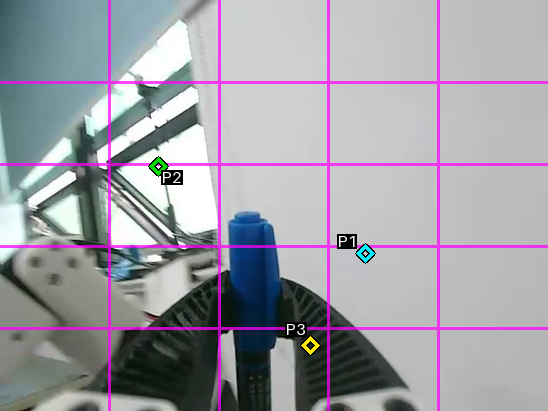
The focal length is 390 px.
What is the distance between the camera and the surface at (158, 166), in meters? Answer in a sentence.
It's about 1.248 m away.
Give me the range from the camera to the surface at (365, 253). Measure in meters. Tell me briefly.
Estimated at 0.551 m.
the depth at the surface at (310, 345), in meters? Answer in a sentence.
I'd estimate 0.093 m.
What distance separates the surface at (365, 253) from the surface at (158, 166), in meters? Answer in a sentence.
It's about 0.889 m.
